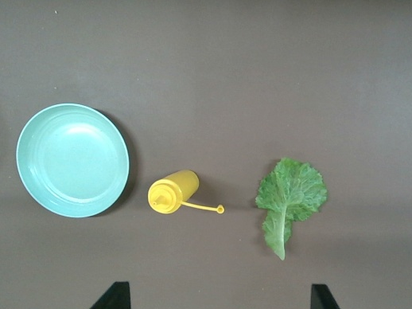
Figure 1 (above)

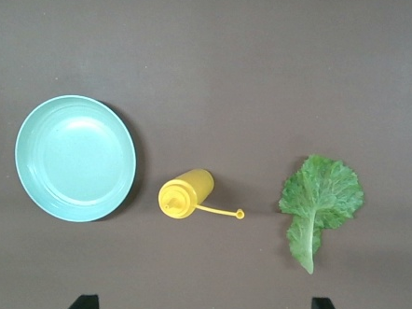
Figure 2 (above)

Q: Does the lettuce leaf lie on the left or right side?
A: Right
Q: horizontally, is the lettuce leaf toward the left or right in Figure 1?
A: Right
